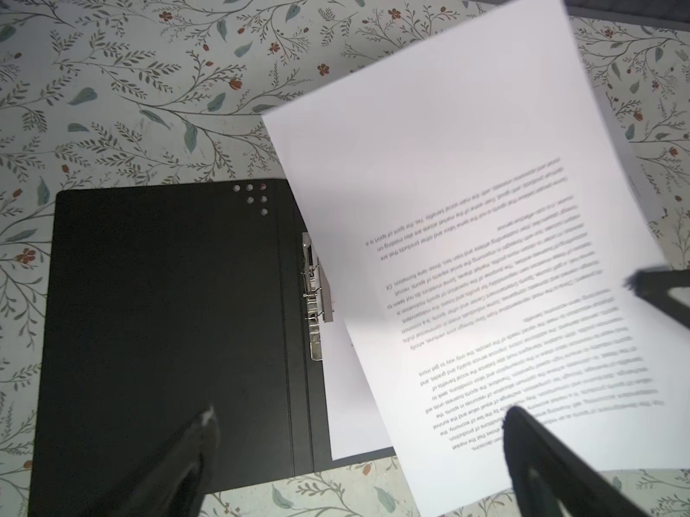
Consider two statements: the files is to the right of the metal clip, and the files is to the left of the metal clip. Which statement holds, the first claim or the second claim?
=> the first claim
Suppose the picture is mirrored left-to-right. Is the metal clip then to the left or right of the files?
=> right
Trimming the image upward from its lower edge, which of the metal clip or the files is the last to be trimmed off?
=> the files
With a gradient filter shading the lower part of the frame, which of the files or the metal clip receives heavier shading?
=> the metal clip
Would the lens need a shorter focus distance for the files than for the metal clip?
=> yes
